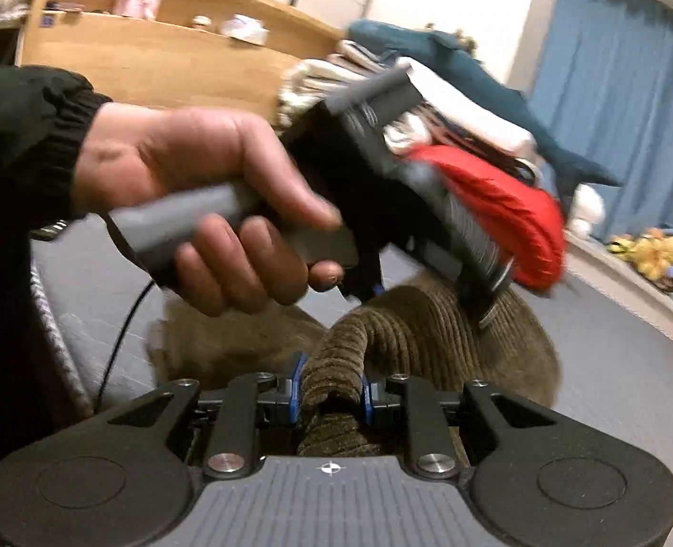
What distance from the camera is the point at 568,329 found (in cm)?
75.5

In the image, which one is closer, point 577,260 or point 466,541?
point 466,541

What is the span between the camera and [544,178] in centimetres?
102.5

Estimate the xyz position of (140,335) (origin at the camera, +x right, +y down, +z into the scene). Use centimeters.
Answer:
(-23.9, 7.5, 38.4)

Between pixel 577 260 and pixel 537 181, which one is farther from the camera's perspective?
pixel 577 260

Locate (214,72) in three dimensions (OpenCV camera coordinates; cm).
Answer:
(-42.2, -69.7, 104.4)

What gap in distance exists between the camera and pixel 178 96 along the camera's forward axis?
1.00 meters

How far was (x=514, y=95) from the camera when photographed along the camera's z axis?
1.02m

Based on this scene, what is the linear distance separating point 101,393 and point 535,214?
1004 millimetres

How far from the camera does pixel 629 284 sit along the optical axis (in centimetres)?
114.7

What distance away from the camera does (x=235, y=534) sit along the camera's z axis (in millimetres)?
39

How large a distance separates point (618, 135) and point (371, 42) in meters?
1.53

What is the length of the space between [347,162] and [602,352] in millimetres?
896

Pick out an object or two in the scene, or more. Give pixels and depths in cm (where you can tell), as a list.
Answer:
- black cable [118,343]
- blue curtain [630,98]
- wooden shelf [144,51]: 80.2 cm
- pants [411,331]
- red blanket [501,213]: 89.5 cm

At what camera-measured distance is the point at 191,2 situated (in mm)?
817

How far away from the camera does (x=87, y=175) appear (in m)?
0.14

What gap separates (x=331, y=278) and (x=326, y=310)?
37.7 centimetres

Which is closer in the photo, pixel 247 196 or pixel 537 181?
pixel 247 196
